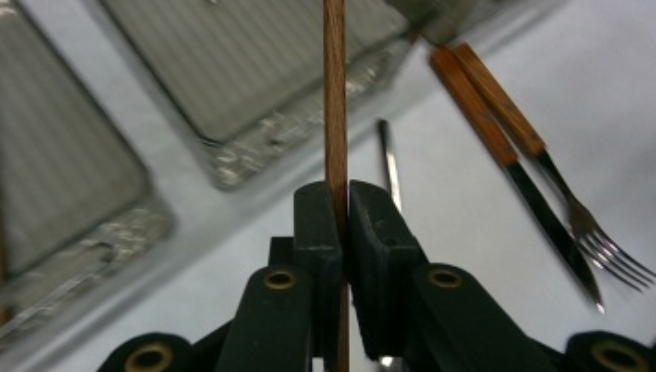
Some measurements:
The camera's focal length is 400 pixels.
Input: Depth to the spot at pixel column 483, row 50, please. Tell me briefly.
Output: Approximately 31.8 cm.
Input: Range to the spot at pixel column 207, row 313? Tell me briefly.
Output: 22.4 cm, roughly.
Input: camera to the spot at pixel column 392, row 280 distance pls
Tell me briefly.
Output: It's 7.2 cm away.
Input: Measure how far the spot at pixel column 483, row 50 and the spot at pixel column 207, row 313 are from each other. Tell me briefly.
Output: Straight line: 27.6 cm.
